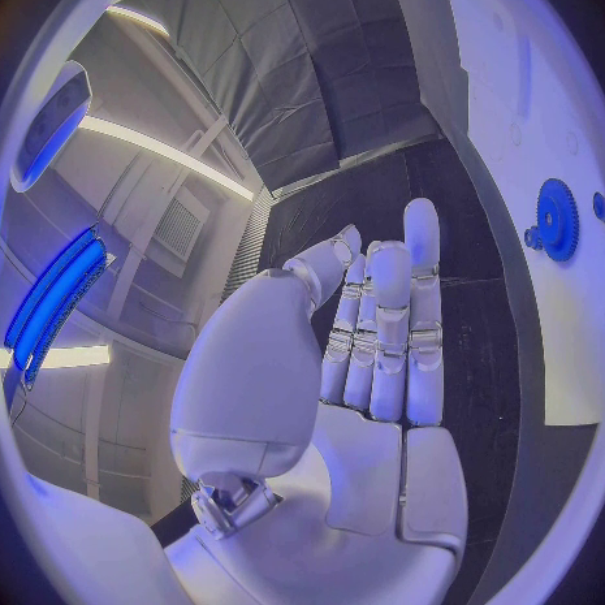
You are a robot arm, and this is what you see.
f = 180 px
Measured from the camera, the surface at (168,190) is 117.0 cm away.
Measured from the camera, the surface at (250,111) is 76.9 cm away.
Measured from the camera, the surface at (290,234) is 111.3 cm away.
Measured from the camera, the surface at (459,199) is 55.7 cm away.
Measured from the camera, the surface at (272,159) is 103.2 cm away.
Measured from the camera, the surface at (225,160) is 191.7 cm away.
